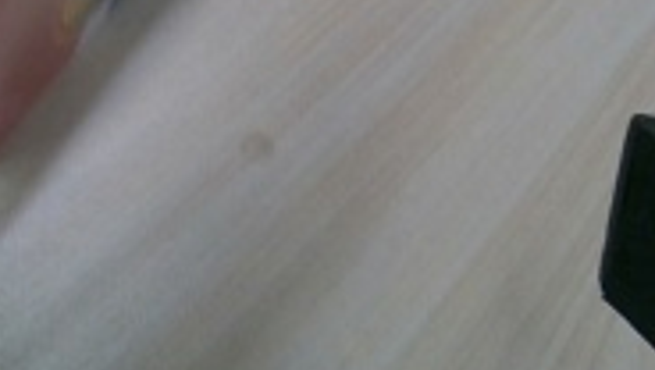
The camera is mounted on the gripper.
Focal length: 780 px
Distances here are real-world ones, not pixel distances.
**Question:** how far apart point [439, 218] and point [368, 83]
A rough figure will do. Answer in a sentence.
**Answer:** The 3D distance between point [439, 218] and point [368, 83] comes to 3 cm.

**Question:** Is the camera more than 20 cm away from point [218, 44]? Return a boolean.
**Answer:** false

**Question:** Between point [218, 44] and point [72, 204], how far is it? A rough figure will do. Answer in a sentence.
**Answer:** Going straight from point [72, 204] to point [218, 44] covers 4 cm.

**Question:** How far is point [151, 318] from where the picture was taken? A rough figure will do. Answer in a sentence.
**Answer:** The depth of point [151, 318] is 13 cm.

